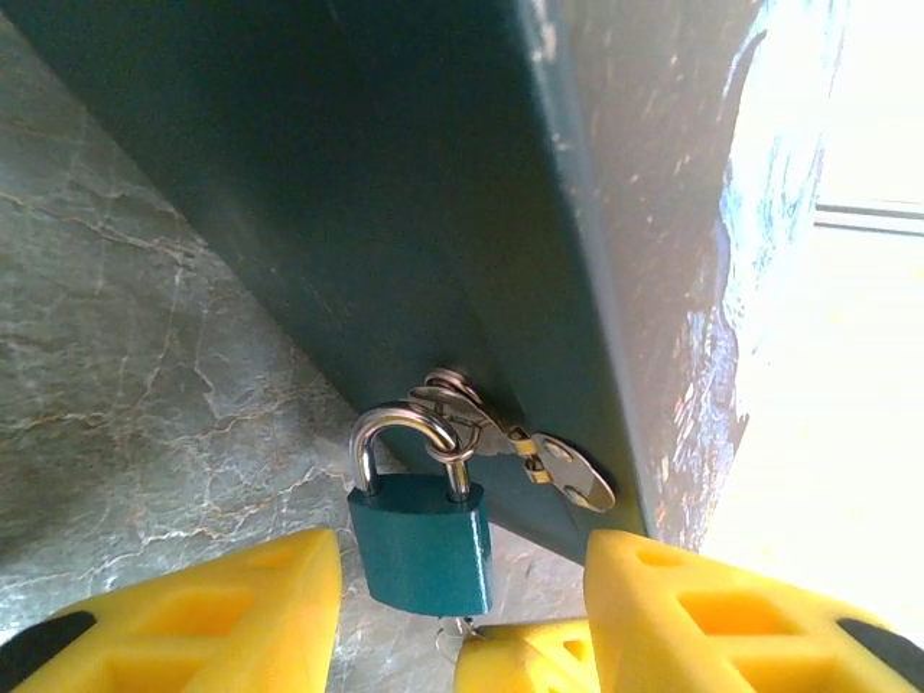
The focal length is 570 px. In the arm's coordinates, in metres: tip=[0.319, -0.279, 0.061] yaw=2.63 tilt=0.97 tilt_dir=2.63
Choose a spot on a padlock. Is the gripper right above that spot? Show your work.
Padlock: at (422, 542)
Spot straight below the gripper: (416, 534)
Offset right in the picture ≈ 0.001 m
Offset up in the picture ≈ -0.002 m
Picture right, in the arm's axes = (cos(yaw), sin(yaw)) = (cos(2.63), sin(2.63)) = (-0.872, 0.490)
Picture up, in the arm's axes = (-sin(yaw), cos(yaw)) = (-0.490, -0.872)
Move = offset right × picture right + offset up × picture up = 0.001 × (-0.872, 0.490) + (-0.002) × (-0.490, -0.872) = (0.000, 0.002) m
New position = tip + move = (0.319, -0.279) + (0.000, 0.002) = (0.319, -0.277) m
Length of the move = √(0.000² + 0.002²) = 0.002 m
Lined up (within 0.02 m)? 0.002 < 0.02, so yes
